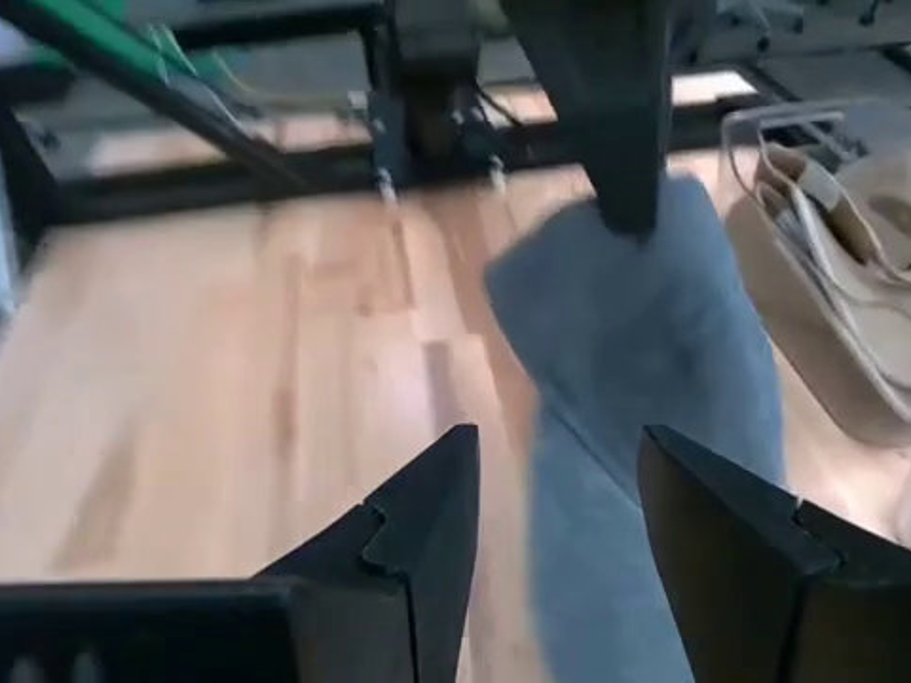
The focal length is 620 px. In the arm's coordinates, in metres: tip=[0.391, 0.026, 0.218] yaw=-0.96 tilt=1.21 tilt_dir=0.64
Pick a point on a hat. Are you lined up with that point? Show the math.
Hat: at (640, 361)
Spot straight below the gripper: below the image
Gap right in the image: about 0.028 m
Gap up in the image: about 0.079 m
Image right, in the arm's axes = (cos(yaw), sin(yaw)) = (cos(-0.96), sin(-0.96)) = (0.574, -0.819)
Image up, in the arm's axes = (-sin(yaw), cos(yaw)) = (0.819, 0.574)
Move = gap right * image right + gap up * image up = 0.028 * (0.574, -0.819) + 0.079 * (0.819, 0.574) = (0.081, 0.022) m
Target = tip + move = (0.391, 0.026) + (0.081, 0.022) = (0.472, 0.048) m
Distance to move = sqrt(0.081^2 + 0.022^2) = 0.084 m
Lined up (within 0.02 m)? 0.084 >= 0.02, so no
